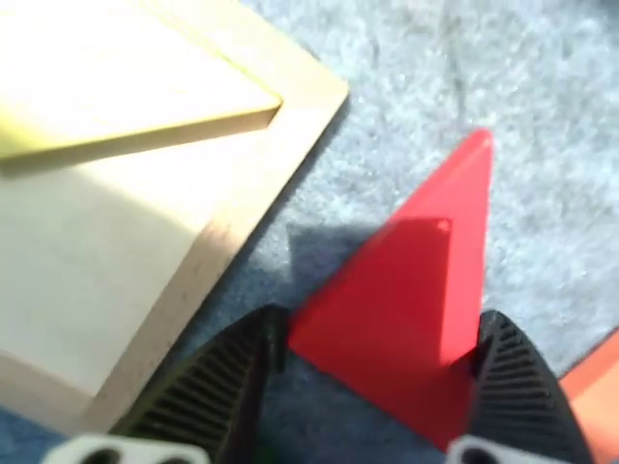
From the viewpoint of this photo, pixel x=248, y=287 is eleven centimetres away.
The depth of pixel x=131, y=168 is ten centimetres.
Of pixel x=143, y=369 and pixel x=44, y=67, the one in front from the camera's view is pixel x=44, y=67.
In this image, the depth of pixel x=308, y=54 is roughly nine centimetres.
The vector from pixel x=444, y=304 to pixel x=44, y=67 has a length of ten centimetres.
Looking through the camera, pixel x=444, y=304 is about ten centimetres away.
The photo places pixel x=22, y=376 at a depth of twelve centimetres.
